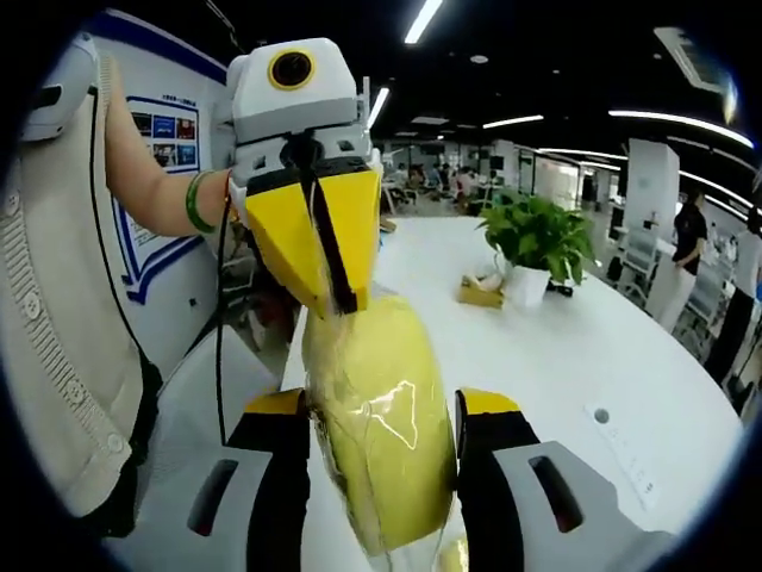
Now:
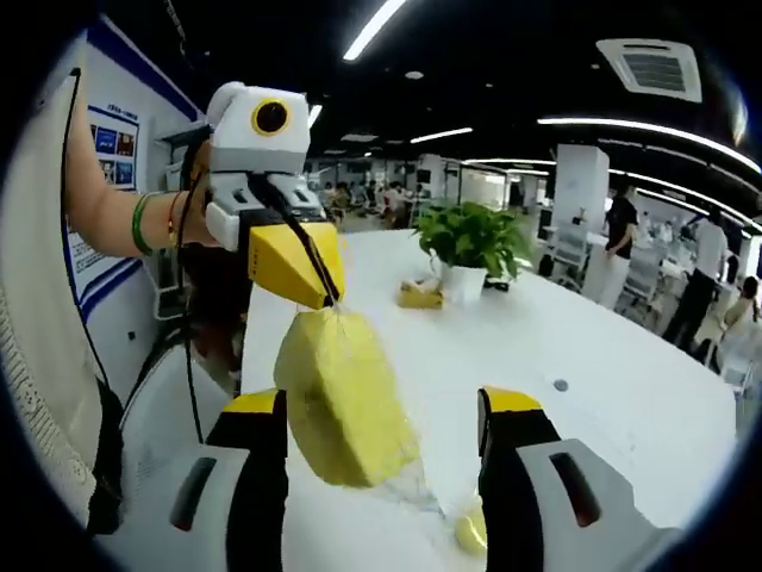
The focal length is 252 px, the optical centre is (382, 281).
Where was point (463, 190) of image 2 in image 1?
[537, 179]
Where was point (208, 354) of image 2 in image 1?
[269, 324]
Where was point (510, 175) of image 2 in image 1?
[583, 168]
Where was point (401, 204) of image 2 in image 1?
[474, 190]
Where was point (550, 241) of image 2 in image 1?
[621, 242]
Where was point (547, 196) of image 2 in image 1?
[619, 193]
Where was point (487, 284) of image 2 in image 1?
[551, 286]
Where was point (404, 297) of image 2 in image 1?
[463, 293]
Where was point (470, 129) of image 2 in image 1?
[541, 117]
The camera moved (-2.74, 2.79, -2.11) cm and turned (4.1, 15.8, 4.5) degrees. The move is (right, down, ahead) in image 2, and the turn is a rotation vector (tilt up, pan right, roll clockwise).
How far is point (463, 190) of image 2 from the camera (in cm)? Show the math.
Match in image 1: (537, 179)
Lens distortion: too large to triangulate
Estimated depth ≈ 558.0 cm
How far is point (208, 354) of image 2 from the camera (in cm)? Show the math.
Match in image 1: (269, 324)
Lens distortion: too large to triangulate
Estimated depth ≈ 140.8 cm
